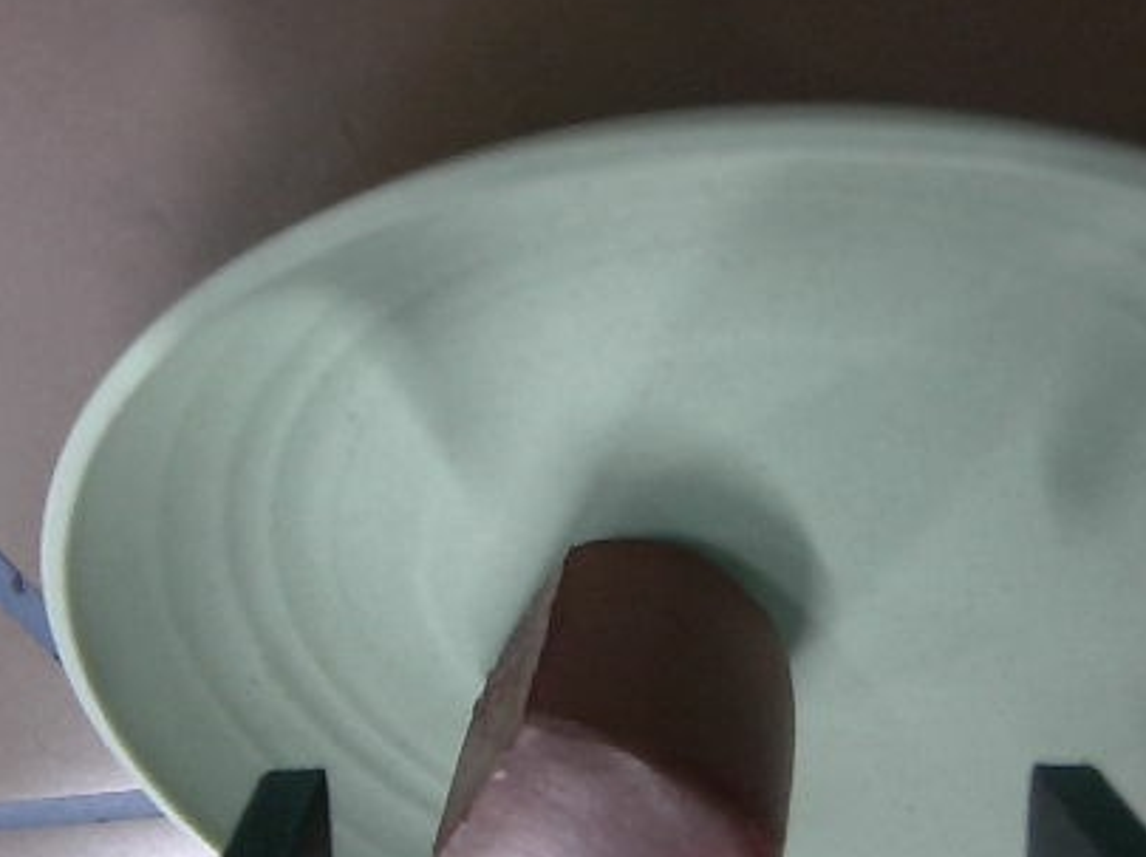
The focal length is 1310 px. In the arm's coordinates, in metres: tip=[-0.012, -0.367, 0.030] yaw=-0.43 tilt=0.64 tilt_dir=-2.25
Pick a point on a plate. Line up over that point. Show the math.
Plate: pixel (1068, 436)
Where the gripper would land: (672, 813)
Gap right in the image ≈ 0.041 m
Gap up in the image ≈ 0.040 m
Image right, in the arm's axes = (cos(yaw), sin(yaw)) = (cos(-0.43), sin(-0.43)) = (0.909, -0.417)
Image up, in the arm's axes = (-sin(yaw), cos(yaw)) = (0.417, 0.909)
Move = gap right × image right + gap up × image up = 0.041 × (0.909, -0.417) + 0.040 × (0.417, 0.909) = (0.054, 0.019) m
Target = tip + move = (-0.012, -0.367) + (0.054, 0.019) = (0.042, -0.348) m
Length of the move = √(0.054² + 0.019²) = 0.057 m
Already lined up (within 0.02 m)? 0.057 ≥ 0.02, so no
